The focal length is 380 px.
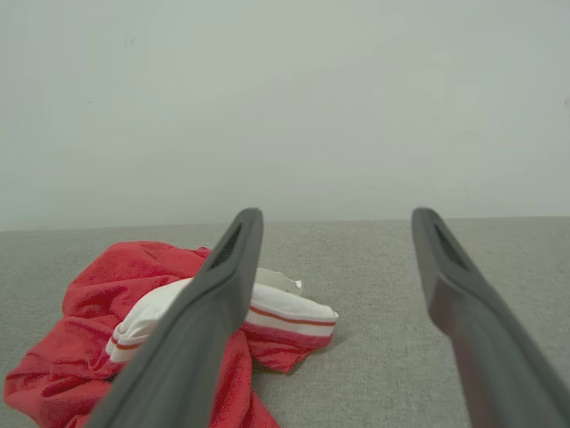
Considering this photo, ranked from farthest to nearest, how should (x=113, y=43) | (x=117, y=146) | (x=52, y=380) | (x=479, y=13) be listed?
1. (x=117, y=146)
2. (x=113, y=43)
3. (x=479, y=13)
4. (x=52, y=380)

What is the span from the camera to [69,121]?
0.726 metres

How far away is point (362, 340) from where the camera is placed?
0.959ft

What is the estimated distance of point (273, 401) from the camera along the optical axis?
25.9 cm

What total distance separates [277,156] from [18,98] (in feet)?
1.614

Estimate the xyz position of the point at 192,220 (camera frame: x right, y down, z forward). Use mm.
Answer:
(-177, 12, 760)

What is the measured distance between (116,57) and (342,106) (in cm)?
39.0

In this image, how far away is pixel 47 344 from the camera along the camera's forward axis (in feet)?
0.830

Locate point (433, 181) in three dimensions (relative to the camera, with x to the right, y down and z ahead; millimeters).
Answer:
(260, -57, 627)

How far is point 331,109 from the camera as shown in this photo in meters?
0.612

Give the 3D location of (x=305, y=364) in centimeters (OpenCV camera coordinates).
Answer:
(1.6, 11.1, 28.1)

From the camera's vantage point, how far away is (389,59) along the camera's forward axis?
22.06 inches

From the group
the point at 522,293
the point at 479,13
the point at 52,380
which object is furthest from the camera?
the point at 479,13

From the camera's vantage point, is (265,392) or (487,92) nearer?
(265,392)

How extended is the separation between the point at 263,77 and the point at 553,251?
48.4 cm

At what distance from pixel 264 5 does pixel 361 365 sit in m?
0.530

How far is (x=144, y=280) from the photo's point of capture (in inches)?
10.97

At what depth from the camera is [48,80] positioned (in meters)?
0.700

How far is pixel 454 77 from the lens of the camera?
0.550 meters

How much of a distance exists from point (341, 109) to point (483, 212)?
31.4cm

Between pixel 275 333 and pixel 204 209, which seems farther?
pixel 204 209

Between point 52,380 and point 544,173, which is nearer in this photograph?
point 52,380

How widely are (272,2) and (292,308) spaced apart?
489 millimetres
